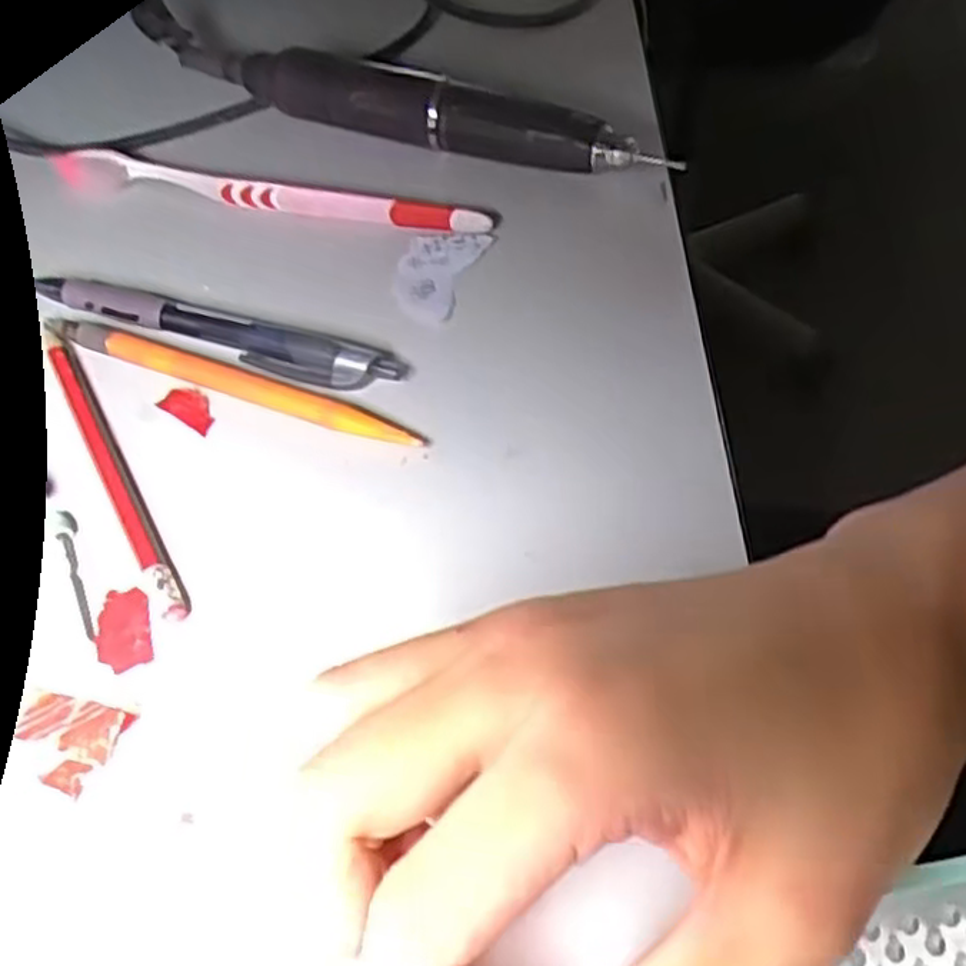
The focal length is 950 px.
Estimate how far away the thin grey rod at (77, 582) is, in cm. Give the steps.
Opposite edges: (66, 510), (89, 640)
Actual size parallel to the image plane ≈ 3.8 cm
Size in pixels = √((89 - 66)² + (640 - 510)²) = 132 px
Depth = focal length × actual size / size in pixels = 950 × 3.8 / 132 = 27.3 cm
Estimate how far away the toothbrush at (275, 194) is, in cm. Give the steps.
Opposite edges: (54, 166), (499, 219)
Actual size parallel to the image plane ≈ 17.1 cm
Size in pixels = √((499 - 54)² + (219 - 166)²) = 448 px
Depth = focal length × actual size / size in pixels = 950 × 17.1 / 448 = 36.3 cm
